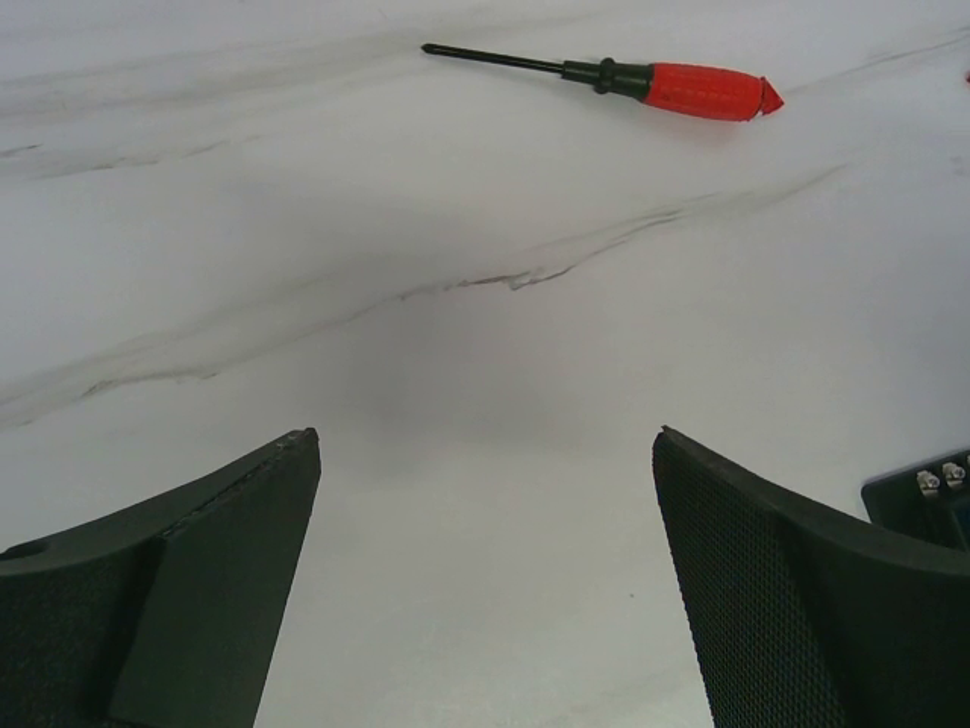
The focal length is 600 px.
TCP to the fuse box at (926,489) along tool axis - 4.6 cm
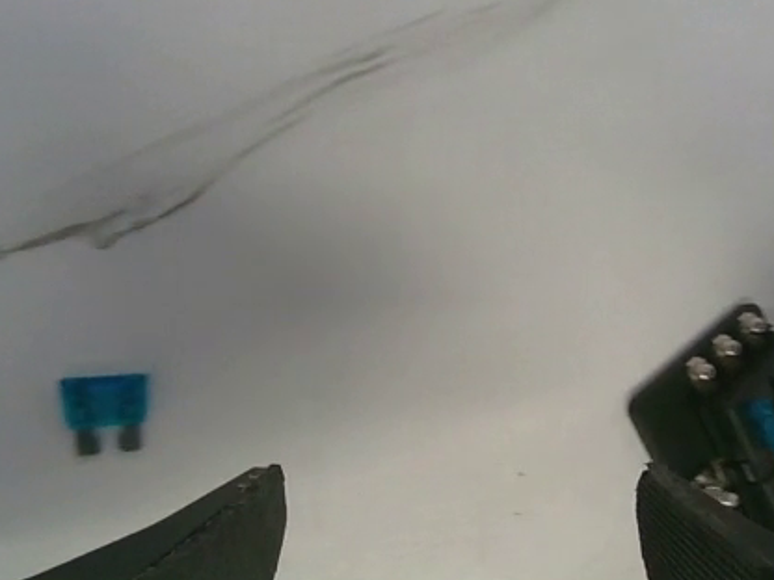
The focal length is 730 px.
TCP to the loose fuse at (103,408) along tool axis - 2.5 cm
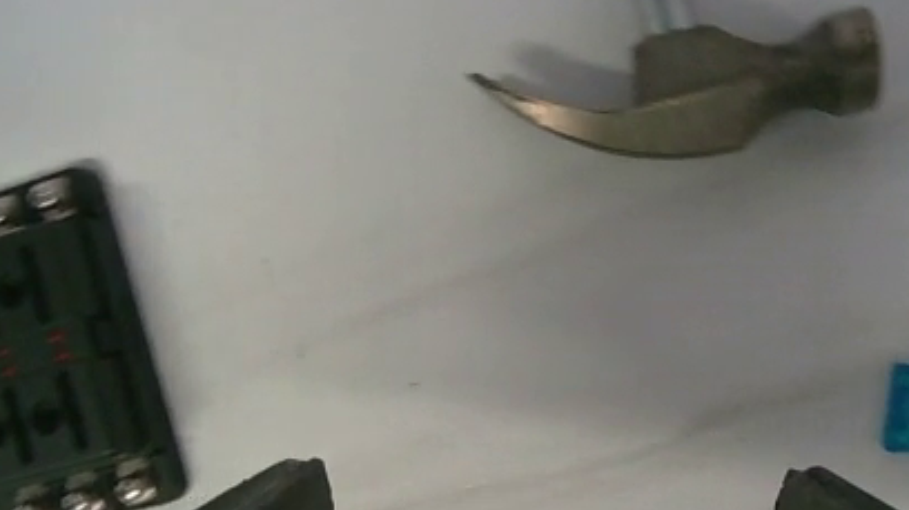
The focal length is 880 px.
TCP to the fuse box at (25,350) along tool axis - 5.1 cm
